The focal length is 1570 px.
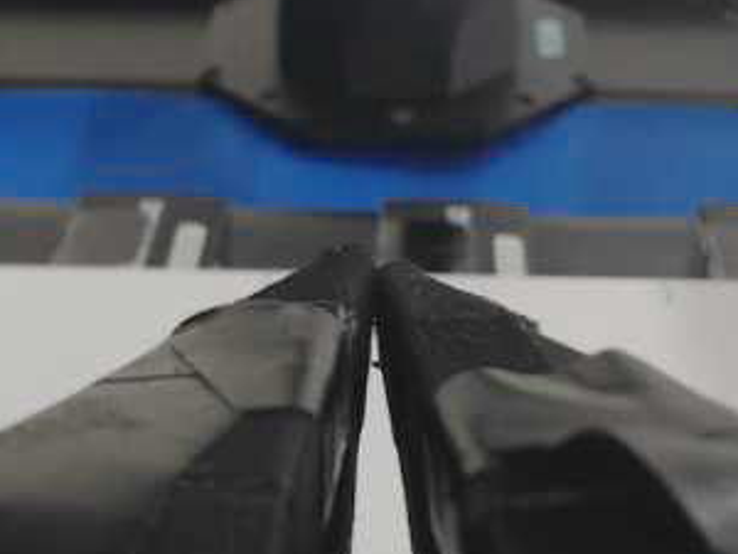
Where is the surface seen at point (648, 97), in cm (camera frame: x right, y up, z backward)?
(14.4, 9.3, -80.2)

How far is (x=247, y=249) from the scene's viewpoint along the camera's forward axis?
1.858 feet

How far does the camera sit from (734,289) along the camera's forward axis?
375mm

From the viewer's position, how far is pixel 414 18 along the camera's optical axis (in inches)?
29.69

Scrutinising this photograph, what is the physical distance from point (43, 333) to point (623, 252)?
0.282 m

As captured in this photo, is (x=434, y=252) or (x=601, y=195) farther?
(x=601, y=195)

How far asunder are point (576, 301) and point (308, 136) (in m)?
0.398

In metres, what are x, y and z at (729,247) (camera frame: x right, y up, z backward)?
(0.112, 0.009, -0.484)

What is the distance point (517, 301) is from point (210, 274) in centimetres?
7.4

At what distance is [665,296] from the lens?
372mm

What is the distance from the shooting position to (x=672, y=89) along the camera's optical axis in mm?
807

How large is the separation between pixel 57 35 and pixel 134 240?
0.406 meters

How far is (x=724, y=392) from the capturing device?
340mm

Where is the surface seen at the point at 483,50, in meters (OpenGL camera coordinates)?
(0.057, 0.114, -0.784)

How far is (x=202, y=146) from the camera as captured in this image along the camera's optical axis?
2.477 ft

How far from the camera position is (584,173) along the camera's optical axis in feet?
2.419

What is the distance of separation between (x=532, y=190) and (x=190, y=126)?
17.5 cm

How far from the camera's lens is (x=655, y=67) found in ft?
2.767

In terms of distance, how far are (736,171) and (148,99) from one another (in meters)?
0.296
